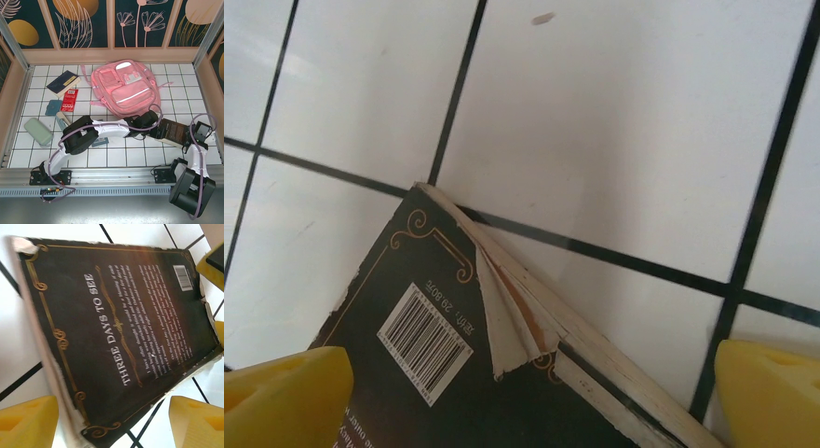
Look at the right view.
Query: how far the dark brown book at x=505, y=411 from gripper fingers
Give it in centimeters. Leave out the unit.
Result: 2.0
